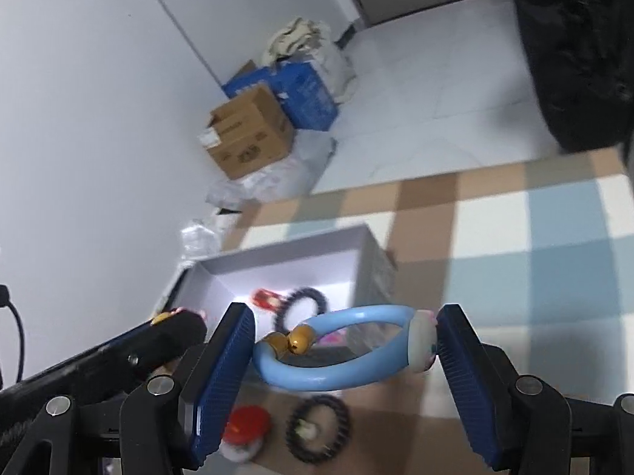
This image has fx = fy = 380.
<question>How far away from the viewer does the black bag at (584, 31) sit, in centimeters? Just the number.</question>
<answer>31.0</answer>
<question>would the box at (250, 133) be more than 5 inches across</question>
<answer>Yes.</answer>
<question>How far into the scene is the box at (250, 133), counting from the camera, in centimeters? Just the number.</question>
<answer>116.8</answer>
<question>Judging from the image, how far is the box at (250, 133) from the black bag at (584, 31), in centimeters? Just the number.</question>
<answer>103.1</answer>
